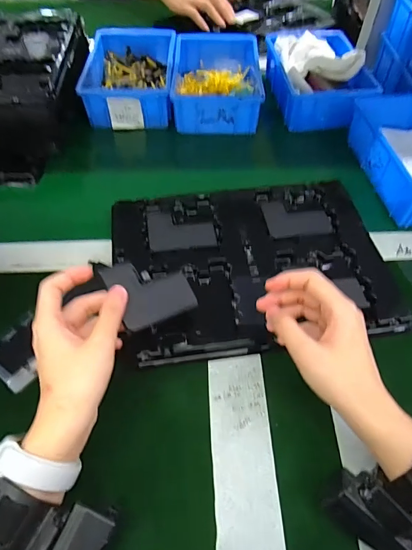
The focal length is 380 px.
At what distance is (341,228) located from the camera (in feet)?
1.497

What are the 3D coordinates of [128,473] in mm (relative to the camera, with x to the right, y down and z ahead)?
(-62, 159, 305)

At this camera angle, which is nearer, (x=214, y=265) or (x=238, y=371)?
(x=238, y=371)

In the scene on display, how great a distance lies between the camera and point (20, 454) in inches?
10.19

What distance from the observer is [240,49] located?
671mm

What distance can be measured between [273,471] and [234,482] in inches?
1.33

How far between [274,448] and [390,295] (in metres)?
0.200

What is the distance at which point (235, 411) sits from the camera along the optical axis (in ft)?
1.126

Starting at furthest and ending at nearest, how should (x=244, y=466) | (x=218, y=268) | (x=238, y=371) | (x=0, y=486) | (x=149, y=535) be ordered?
(x=218, y=268), (x=238, y=371), (x=244, y=466), (x=149, y=535), (x=0, y=486)

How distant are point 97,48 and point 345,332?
2.157ft

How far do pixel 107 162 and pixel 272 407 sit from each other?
1.599ft

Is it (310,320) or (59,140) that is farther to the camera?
(59,140)

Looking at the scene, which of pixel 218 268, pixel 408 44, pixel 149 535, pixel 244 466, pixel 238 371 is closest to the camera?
pixel 149 535

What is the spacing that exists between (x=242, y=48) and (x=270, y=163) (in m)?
0.215

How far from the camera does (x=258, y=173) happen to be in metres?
0.656

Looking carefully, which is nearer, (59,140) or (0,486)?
(0,486)

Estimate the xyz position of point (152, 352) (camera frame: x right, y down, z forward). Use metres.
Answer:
(-0.051, 0.073, 0.361)

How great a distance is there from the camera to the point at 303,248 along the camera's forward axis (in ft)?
1.398

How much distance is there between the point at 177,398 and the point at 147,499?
0.267ft

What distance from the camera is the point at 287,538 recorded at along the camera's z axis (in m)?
0.287

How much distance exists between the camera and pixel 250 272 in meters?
0.410

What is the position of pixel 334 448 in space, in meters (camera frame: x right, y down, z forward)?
(0.110, 0.148, 0.325)

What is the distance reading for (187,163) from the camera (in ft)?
2.130
